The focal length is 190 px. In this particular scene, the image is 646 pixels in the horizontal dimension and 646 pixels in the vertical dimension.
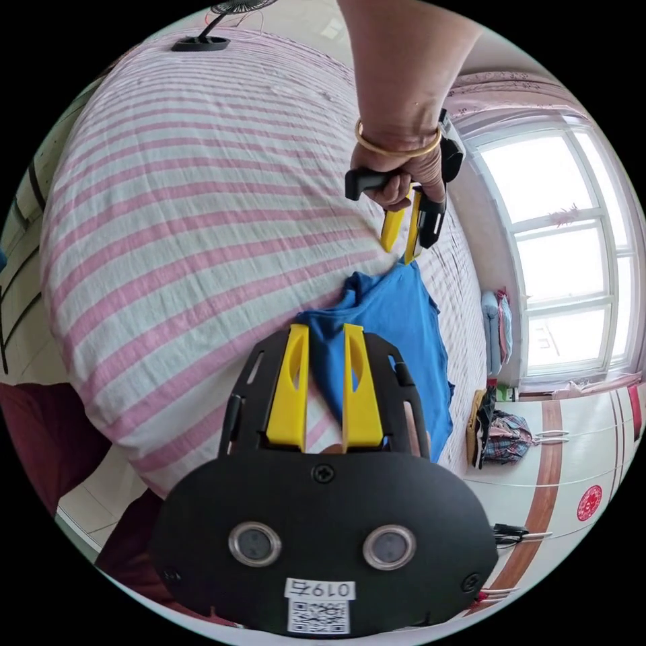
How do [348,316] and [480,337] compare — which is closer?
[348,316]

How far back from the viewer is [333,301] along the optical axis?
0.766ft

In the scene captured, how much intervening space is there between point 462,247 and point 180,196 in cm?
146.7

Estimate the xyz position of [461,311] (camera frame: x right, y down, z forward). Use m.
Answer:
(0.601, -0.077, 0.703)

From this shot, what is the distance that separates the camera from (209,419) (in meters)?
0.12

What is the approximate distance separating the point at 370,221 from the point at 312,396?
1.025ft

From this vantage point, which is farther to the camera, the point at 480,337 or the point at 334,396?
the point at 480,337

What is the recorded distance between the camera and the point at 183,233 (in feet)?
0.41

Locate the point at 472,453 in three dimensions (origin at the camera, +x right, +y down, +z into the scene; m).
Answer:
(0.809, 0.680, 0.715)

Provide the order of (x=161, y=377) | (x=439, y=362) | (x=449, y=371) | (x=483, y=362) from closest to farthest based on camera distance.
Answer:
1. (x=161, y=377)
2. (x=439, y=362)
3. (x=449, y=371)
4. (x=483, y=362)

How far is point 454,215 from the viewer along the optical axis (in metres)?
1.14

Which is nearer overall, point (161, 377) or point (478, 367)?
point (161, 377)

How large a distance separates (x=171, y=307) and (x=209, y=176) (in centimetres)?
14.4

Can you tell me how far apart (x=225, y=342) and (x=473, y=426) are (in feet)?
3.67

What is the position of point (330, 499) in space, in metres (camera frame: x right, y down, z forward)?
(0.001, 0.046, 0.039)

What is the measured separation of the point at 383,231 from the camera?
306 mm

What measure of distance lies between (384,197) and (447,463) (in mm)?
854

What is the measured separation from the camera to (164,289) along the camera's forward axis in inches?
4.51

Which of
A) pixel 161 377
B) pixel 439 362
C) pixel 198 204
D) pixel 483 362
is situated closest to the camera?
pixel 161 377

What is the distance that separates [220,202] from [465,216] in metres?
2.10

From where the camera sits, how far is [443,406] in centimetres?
41.6

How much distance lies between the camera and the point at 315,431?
0.19 m

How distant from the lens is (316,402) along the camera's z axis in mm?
195
